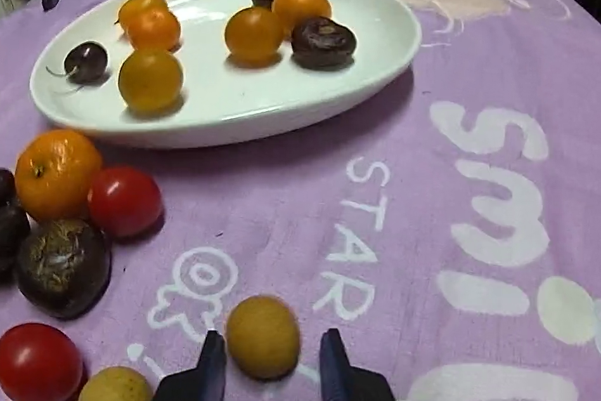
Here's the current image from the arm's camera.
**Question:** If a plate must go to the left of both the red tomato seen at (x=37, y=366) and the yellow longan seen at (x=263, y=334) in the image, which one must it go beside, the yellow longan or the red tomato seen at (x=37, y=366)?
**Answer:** the red tomato

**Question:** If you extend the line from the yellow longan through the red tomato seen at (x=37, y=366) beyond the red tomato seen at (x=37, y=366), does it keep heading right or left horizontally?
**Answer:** left

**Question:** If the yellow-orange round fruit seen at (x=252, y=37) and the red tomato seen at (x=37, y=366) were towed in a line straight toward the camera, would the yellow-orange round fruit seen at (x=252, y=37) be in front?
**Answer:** no

